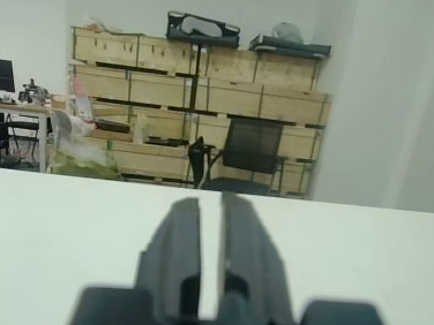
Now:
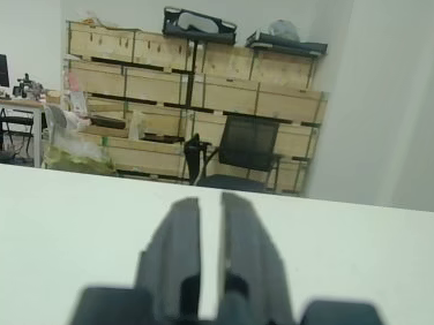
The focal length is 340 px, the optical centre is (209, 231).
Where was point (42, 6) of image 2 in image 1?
[47, 12]
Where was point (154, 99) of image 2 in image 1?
[158, 103]
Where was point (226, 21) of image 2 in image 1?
[230, 24]
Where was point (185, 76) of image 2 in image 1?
[189, 80]
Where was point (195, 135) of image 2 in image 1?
[199, 138]
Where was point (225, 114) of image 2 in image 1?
[229, 117]
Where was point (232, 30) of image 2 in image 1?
[235, 33]
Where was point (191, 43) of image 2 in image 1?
[194, 47]
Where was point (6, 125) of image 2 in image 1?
[12, 129]
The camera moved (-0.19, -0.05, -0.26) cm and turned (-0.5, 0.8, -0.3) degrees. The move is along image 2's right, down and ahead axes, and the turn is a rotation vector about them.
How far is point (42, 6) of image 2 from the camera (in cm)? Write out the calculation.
Same point in image 1: (47, 12)
Lens distortion: small
Corrected for the turn = (47, 12) rotated by (0.5, -0.8, 0.3) degrees = (41, 5)
Disparity in x = 41 − 42 = -1 px, too small to triangulate
Depth ≈ 344.4 cm
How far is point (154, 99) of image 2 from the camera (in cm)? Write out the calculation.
Same point in image 1: (158, 103)
Lens distortion: small
Corrected for the turn = (158, 103) rotated by (0.5, -0.8, 0.3) degrees = (154, 99)
Disparity in x = 154 − 154 = 0 px, too small to triangulate
Depth ≈ 295.8 cm
